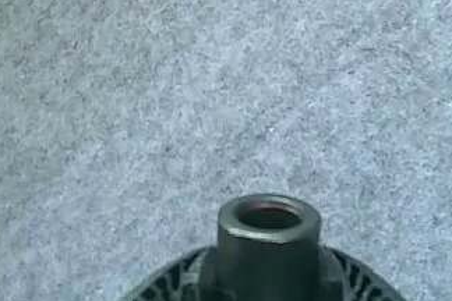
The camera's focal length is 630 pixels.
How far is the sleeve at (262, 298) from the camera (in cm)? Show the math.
Real size ≈ 2.2 cm
Opposite edges: (198, 300), (319, 297)
Size in the image = sqrt((319 - 198)^2 + (300 - 297)^2) = 121 px
Distance = focal length * real size / size in the image = 630 * 2.2 / 121 = 11.5 cm
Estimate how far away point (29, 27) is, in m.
0.260
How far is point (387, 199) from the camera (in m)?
0.188
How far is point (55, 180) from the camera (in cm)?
23.1
